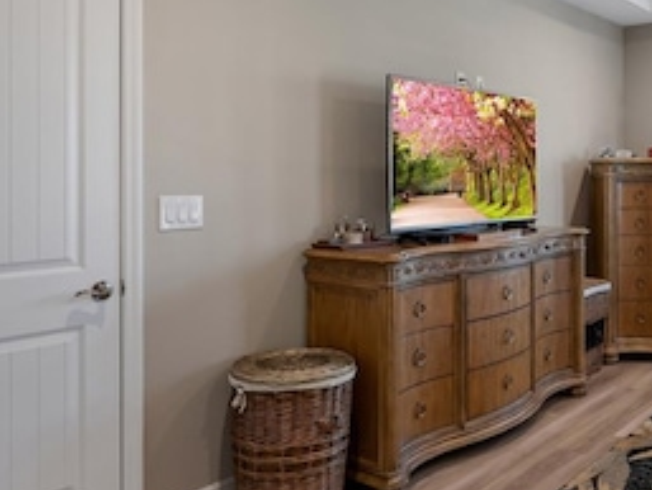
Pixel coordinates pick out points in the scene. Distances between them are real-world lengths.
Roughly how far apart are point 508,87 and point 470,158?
3.17 ft

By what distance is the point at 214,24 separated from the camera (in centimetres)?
275

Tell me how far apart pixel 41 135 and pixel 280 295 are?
1080mm

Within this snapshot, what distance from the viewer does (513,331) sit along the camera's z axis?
3348mm

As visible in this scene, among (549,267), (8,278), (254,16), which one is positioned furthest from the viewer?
(549,267)

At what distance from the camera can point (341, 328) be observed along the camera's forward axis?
2.99m

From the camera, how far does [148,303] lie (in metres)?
2.69

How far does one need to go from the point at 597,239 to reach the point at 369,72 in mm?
2279

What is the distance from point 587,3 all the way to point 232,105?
2982 millimetres

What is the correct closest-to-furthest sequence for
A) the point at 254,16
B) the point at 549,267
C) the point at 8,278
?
the point at 8,278 < the point at 254,16 < the point at 549,267

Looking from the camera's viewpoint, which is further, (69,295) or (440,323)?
(440,323)

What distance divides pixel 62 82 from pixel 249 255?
0.92 metres

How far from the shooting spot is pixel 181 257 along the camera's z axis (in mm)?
2751

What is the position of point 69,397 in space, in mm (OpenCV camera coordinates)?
(-764, 469, 2557)

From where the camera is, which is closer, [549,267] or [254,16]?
[254,16]

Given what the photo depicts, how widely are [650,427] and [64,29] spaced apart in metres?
3.06

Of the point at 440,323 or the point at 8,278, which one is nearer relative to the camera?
the point at 8,278

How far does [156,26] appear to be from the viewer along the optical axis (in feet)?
8.60

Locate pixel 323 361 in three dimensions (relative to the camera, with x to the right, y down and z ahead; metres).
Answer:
(0.03, 0.45, 2.82)

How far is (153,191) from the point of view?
267 cm

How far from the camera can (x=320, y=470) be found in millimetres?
2689

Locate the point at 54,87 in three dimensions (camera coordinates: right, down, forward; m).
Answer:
(-0.82, -0.52, 2.44)

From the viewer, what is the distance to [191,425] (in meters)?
2.84
